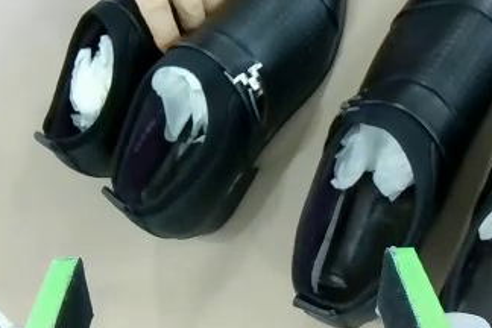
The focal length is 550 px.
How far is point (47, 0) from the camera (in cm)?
57.2
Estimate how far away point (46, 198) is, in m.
0.513
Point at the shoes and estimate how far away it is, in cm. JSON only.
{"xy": [409, 113], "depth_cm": 28.4}
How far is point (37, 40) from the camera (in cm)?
56.7
